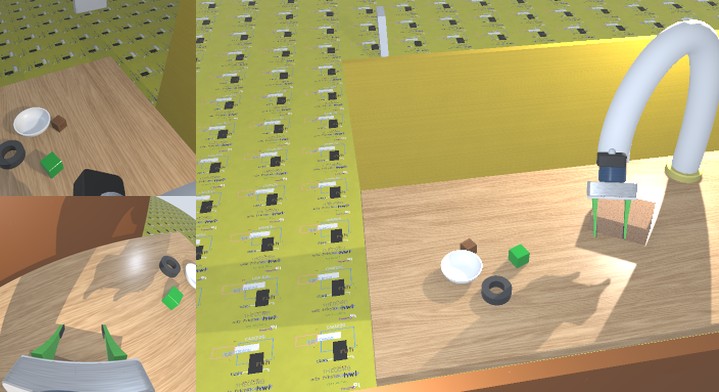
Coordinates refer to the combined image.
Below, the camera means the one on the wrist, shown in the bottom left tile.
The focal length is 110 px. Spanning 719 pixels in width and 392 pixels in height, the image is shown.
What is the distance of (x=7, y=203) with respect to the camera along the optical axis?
224 millimetres

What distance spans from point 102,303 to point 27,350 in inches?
7.41

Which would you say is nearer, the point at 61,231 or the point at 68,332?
the point at 68,332

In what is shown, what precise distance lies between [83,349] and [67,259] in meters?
0.228

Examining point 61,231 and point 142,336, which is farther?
point 61,231

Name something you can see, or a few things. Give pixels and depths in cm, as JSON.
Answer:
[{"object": "block", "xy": [172, 298], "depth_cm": 19.4}]

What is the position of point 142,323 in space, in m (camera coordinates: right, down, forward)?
(0.087, 0.057, 0.207)

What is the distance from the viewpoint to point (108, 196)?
371 mm

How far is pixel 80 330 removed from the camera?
20.5 centimetres

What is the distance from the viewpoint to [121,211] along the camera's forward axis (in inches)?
18.09

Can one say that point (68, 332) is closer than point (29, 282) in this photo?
Yes

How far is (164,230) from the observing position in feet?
6.069

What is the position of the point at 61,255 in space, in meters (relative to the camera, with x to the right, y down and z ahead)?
(-0.194, -0.208, 0.565)

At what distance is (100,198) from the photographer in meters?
0.369

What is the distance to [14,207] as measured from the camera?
25.2 cm

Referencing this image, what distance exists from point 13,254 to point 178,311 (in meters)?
0.662

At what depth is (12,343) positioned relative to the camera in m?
0.188

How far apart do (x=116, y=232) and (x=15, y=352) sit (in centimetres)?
67.6
